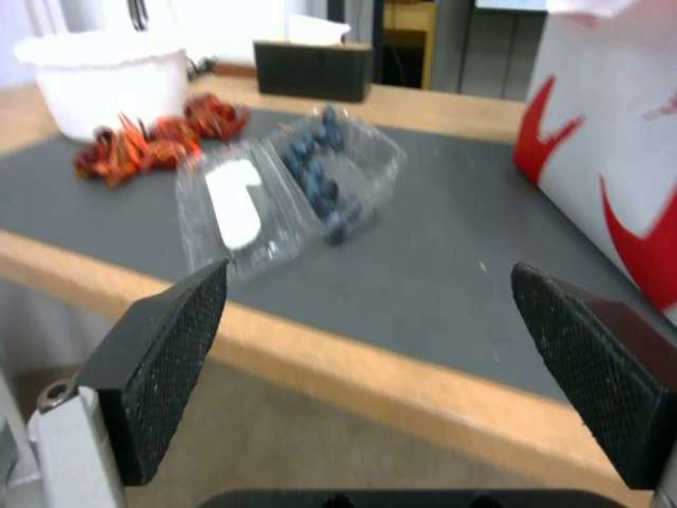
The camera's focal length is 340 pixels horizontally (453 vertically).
1. Which one's nearer, the point at [348, 293] or the point at [483, 49]?
point at [348, 293]
2. Compute the depth of the point at [459, 298] in camera coordinates. (Unit: m) Round it.
0.28
3. depth from camera for the point at [194, 137]
(Unit: m) Round it.
0.48
4. Work out how far the point at [415, 416] is from the camera's viewpoint. (Unit: m) Round it.
0.21
5. From where this photo was taken, how far away is the point at [345, 54] in m? Round it.
0.64
6. Give me the range from the camera to the point at [654, 373]. (Unit: m) Round it.
0.07
